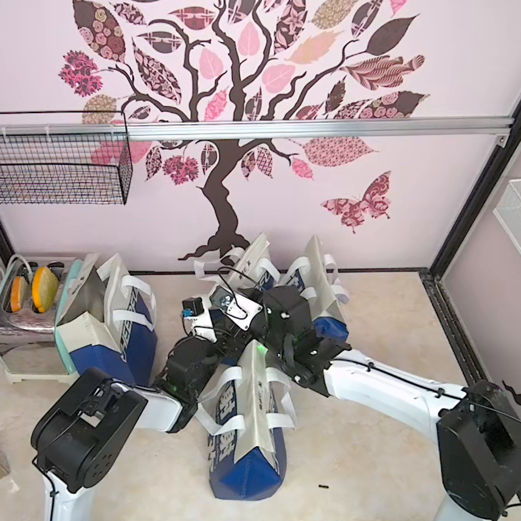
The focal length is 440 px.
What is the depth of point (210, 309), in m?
0.826
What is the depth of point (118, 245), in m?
1.209
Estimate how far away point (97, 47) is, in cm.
83.2
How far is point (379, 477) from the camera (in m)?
0.875
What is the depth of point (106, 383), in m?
0.594
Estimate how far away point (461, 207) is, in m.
1.111
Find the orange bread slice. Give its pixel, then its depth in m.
(19, 290), 0.927 m
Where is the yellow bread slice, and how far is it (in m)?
(45, 282), 0.949 m
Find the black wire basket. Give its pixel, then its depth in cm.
(2, 158), 96.1 cm
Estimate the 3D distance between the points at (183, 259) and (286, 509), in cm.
69.9
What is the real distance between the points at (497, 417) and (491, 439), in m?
0.044
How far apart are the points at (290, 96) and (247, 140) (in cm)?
12.9
